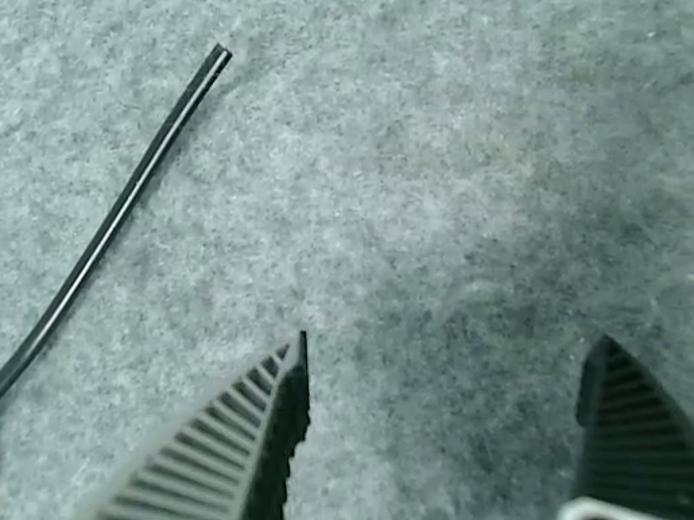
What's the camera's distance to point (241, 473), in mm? 91 millimetres.
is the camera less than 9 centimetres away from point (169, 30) No.
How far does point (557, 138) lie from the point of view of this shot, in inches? 7 inches.
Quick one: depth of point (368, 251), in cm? 17 centimetres.
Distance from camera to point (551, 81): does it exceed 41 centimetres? No.
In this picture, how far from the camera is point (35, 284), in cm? 20 centimetres.
